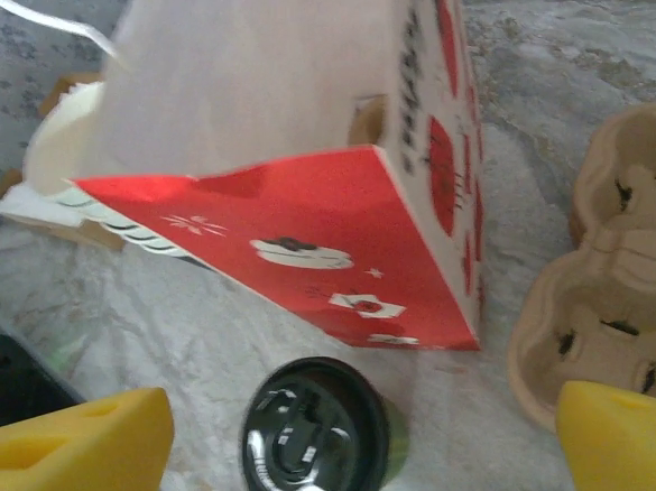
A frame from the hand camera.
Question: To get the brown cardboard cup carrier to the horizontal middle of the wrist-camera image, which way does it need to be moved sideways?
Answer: left

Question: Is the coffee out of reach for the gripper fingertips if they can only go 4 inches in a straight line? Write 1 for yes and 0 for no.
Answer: 1

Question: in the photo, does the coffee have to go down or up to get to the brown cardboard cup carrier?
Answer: up

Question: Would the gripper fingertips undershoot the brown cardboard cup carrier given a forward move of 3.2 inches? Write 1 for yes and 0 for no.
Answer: 1

